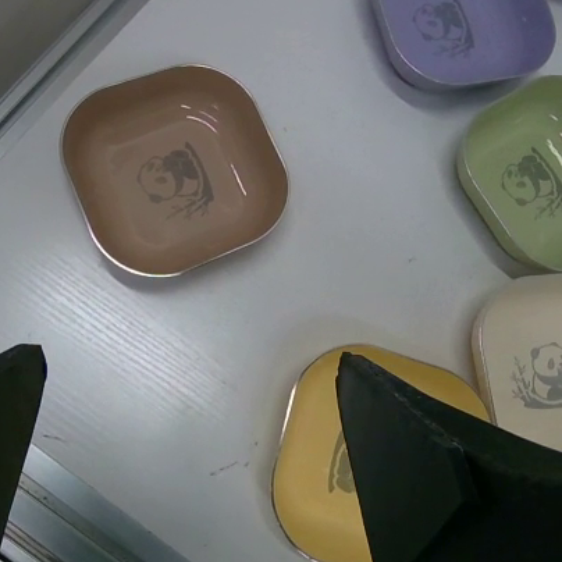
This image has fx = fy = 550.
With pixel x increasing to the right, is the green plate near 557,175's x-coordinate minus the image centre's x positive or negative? positive
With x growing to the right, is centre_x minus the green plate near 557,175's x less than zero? yes
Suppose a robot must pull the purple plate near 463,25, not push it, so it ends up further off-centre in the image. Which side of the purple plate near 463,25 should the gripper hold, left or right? right
